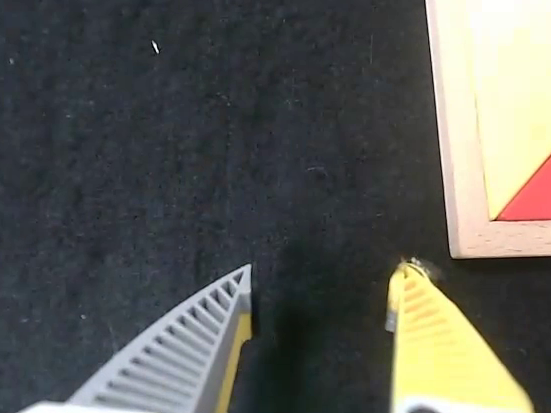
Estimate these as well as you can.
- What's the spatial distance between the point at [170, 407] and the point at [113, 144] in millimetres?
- A string stretched from the point at [170, 407] to the point at [113, 144] would measure 92 mm.
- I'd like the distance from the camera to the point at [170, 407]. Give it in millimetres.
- The photo places the point at [170, 407] at a depth of 79 mm.
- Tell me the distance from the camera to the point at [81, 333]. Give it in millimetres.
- The distance between the camera and the point at [81, 333] comes out to 140 mm.
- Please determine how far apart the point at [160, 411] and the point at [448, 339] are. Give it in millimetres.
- The point at [160, 411] and the point at [448, 339] sit about 58 mm from each other.
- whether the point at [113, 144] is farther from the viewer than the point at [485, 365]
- Yes
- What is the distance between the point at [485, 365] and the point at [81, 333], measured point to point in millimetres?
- A straight line from the point at [485, 365] to the point at [81, 333] would be 113 mm long.
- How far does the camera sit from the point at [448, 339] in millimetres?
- The depth of the point at [448, 339] is 94 mm.
